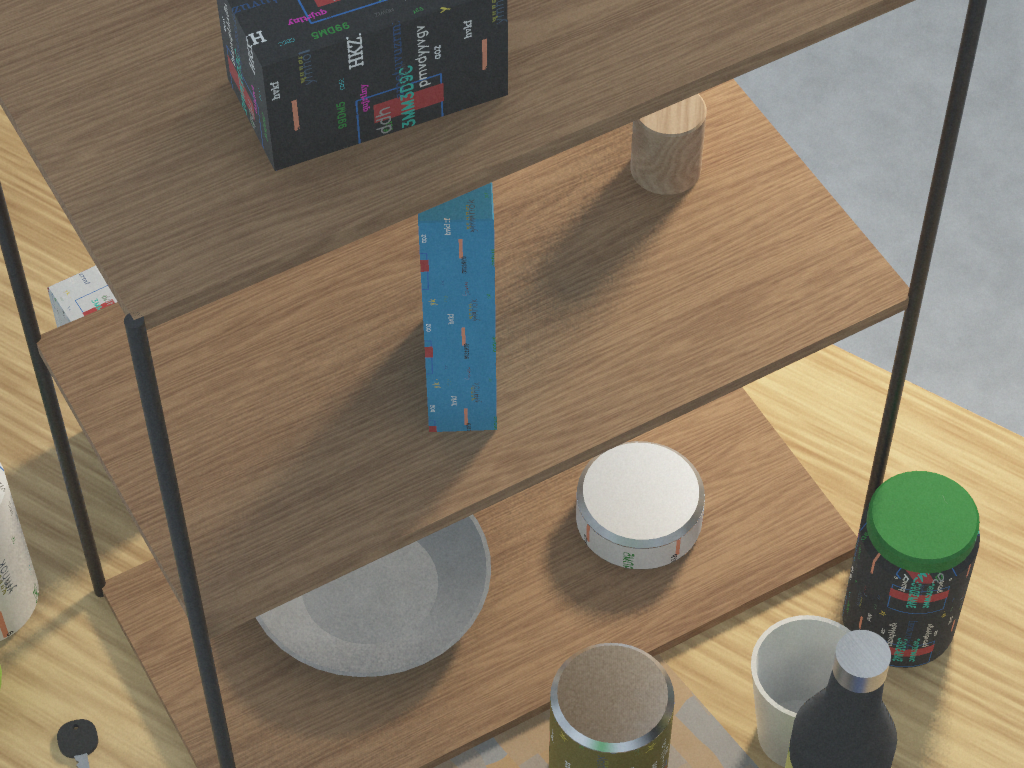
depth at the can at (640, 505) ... 1.60 m.
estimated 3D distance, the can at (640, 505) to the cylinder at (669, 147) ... 0.29 m.
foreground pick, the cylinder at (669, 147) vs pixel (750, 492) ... The cylinder at (669, 147).
